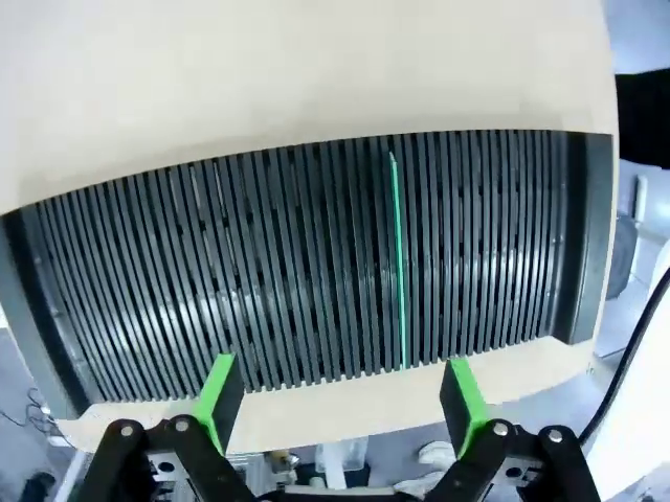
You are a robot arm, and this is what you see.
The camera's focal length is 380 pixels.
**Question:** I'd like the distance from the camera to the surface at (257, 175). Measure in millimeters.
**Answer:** Around 228 mm

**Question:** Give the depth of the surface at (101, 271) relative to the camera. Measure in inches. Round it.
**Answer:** Around 9 in

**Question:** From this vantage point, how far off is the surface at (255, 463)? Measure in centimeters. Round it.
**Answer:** Around 128 cm

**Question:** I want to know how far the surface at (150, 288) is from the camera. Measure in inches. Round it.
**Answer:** Around 10 in

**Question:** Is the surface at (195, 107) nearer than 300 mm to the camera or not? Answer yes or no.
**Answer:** Yes

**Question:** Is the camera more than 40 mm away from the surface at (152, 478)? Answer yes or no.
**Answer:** Yes

